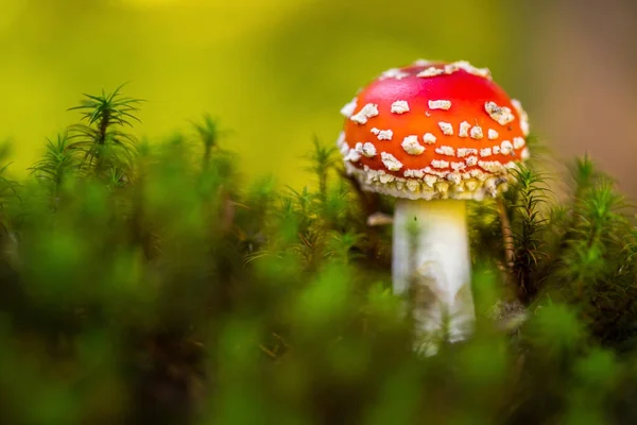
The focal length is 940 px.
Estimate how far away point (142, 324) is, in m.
0.202
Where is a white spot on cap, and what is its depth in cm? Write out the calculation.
Pixel: (467, 69)
Opposite edges: (445, 65), (489, 73)
Size in the image = sqrt((489 - 445)**2 + (73 - 65)**2) = 45 px
True size ~ 1.4 cm
Depth = focal length * true size / size in the image = 940 * 1.4 / 45 = 29.2 cm
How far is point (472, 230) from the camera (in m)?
0.303
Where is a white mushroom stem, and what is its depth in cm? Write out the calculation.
Pixel: (433, 269)
Opposite edges: (424, 200), (434, 353)
Size in the image = sqrt((434 - 424)**2 + (353 - 200)**2) = 153 px
True size ~ 4.7 cm
Depth = focal length * true size / size in the image = 940 * 4.7 / 153 = 28.9 cm
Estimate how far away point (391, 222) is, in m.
0.299
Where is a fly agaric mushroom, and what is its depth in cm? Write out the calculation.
Pixel: (433, 173)
Opposite edges: (431, 63), (433, 347)
Size in the image = sqrt((433 - 431)**2 + (347 - 63)**2) = 284 px
True size ~ 8.4 cm
Depth = focal length * true size / size in the image = 940 * 8.4 / 284 = 27.8 cm
